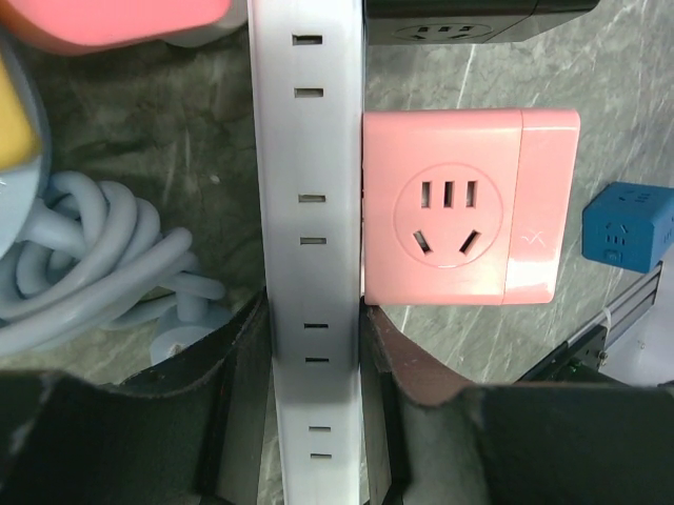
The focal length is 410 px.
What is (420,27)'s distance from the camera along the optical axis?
0.133 m

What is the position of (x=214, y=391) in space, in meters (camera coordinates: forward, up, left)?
(0.073, -0.024, 0.022)

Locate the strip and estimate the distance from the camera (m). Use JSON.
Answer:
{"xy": [310, 209], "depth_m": 0.119}

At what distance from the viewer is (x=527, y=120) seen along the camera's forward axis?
110 millimetres

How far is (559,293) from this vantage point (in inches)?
16.09

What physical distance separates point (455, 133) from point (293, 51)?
48mm

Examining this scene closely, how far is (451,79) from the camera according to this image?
0.780ft

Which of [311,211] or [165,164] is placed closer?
[311,211]

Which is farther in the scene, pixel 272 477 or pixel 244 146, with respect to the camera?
pixel 272 477

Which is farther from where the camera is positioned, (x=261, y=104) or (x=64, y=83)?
(x=64, y=83)

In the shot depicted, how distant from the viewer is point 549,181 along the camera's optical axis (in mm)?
114

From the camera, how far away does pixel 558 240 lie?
0.119 metres

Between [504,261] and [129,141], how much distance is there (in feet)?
0.441

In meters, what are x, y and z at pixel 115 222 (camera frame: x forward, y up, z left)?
(0.118, 0.009, 0.063)

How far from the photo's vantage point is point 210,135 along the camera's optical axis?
0.539ft

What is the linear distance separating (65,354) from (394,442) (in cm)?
14.1

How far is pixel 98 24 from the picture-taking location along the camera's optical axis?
0.286ft

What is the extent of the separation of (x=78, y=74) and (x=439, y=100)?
0.179 metres

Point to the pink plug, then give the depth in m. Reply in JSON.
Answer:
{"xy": [468, 221], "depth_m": 0.118}
